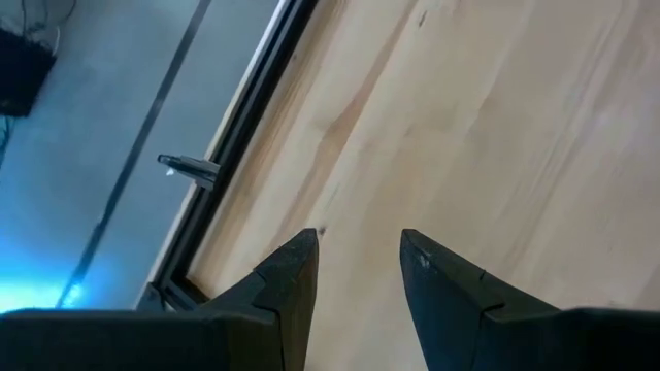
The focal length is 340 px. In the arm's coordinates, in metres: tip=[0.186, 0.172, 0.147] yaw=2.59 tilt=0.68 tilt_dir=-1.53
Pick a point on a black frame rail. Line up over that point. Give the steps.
Black frame rail: at (172, 292)
Spot straight below the gripper: (435, 251)
Offset right in the picture ≈ -0.244 m
Offset up in the picture ≈ -0.036 m
Picture right, in the arm's axes = (cos(yaw), sin(yaw)) = (cos(2.59), sin(2.59)) = (-0.852, 0.524)
Picture up, in the arm's axes = (-sin(yaw), cos(yaw)) = (-0.524, -0.852)
Move = offset right * picture right + offset up * picture up = -0.244 * (-0.852, 0.524) + (-0.036) * (-0.524, -0.852) = (0.227, -0.097) m
Target = tip + move = (0.186, 0.172) + (0.227, -0.097) = (0.413, 0.075) m
Length of the move = sqrt(0.227^2 + (-0.097)^2) = 0.247 m
Lined up to begin with (within 0.02 m)? 0.247 >= 0.02, so no
